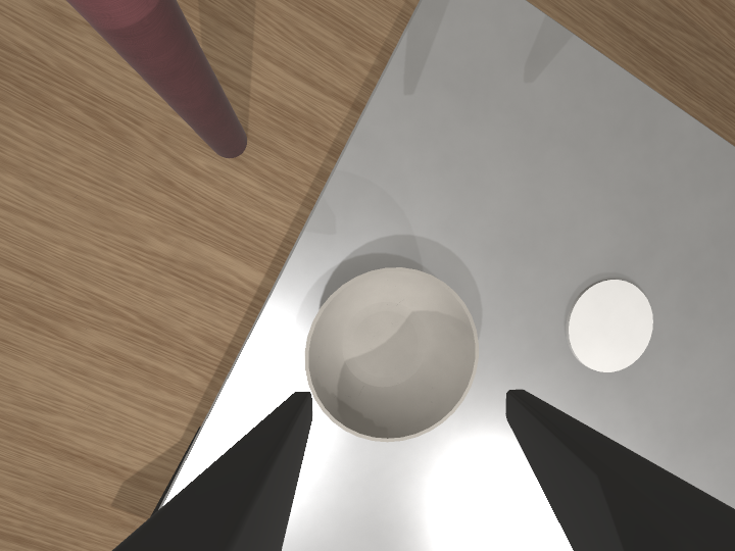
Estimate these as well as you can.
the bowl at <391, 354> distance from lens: 369 millimetres.
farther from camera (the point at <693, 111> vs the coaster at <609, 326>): The point at <693, 111>.
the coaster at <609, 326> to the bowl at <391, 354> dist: 215 millimetres.
